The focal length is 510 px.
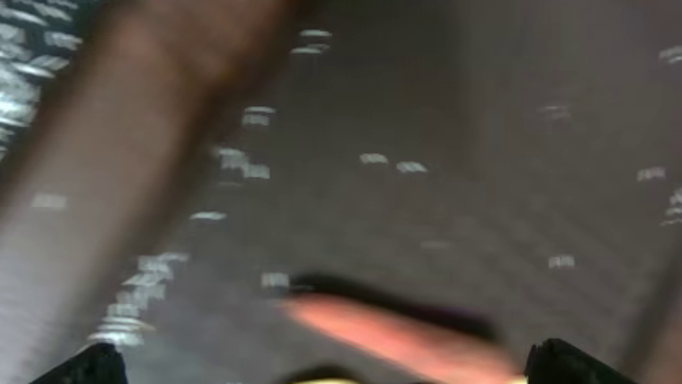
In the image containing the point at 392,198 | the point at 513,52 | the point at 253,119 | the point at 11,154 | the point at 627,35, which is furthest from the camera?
the point at 627,35

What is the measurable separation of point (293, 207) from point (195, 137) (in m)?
0.054

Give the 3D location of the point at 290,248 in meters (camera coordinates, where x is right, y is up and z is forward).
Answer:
(-0.023, -0.026, 0.232)

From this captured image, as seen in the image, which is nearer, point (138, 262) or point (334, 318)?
point (138, 262)

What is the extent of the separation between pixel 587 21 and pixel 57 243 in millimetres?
294

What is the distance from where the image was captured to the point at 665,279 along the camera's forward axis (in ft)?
1.101

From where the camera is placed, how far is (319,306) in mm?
235

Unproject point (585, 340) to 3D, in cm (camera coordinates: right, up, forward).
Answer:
(14.7, -9.0, 31.1)

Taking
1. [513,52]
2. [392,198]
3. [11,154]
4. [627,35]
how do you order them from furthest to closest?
[627,35]
[513,52]
[392,198]
[11,154]

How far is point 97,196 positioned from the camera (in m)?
0.200

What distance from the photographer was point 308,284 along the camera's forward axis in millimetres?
236

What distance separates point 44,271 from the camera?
0.636 ft

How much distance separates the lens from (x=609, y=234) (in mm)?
312

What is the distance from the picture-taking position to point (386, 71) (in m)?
0.245

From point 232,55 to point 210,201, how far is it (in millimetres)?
63

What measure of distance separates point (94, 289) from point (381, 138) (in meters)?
0.142

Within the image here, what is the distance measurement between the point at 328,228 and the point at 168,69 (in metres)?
0.099

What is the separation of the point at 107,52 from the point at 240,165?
6.9cm

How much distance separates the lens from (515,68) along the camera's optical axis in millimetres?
276

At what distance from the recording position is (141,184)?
0.205 metres

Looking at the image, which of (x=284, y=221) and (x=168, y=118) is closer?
(x=168, y=118)

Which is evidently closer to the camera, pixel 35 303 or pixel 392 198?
pixel 35 303

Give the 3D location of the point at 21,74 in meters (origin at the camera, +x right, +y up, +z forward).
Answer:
(-0.120, 0.044, 0.185)
